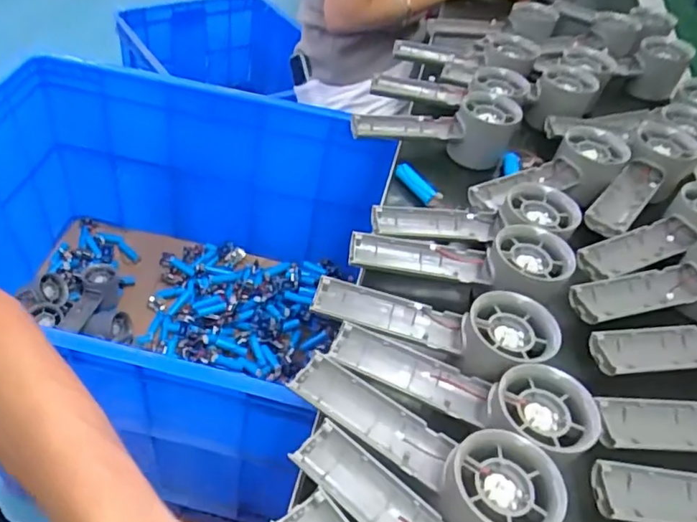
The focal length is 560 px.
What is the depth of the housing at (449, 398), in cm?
35.4
